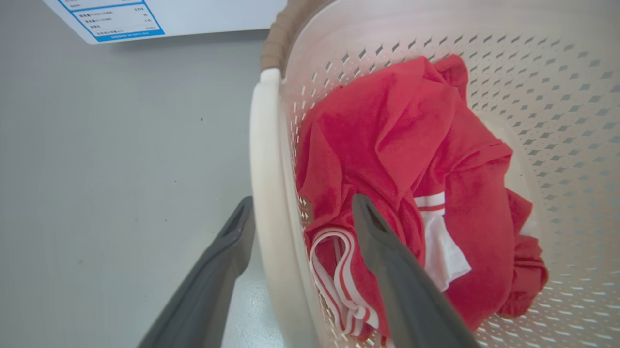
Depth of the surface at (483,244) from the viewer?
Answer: 15.6cm
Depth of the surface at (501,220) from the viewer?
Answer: 15.8cm
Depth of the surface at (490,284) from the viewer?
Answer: 15.3cm
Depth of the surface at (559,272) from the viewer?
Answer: 19.8cm
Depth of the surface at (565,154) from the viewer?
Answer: 20.3cm
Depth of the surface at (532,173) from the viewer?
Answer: 23.1cm
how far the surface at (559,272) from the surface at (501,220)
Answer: 11.5cm
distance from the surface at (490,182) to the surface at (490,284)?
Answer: 6.9cm
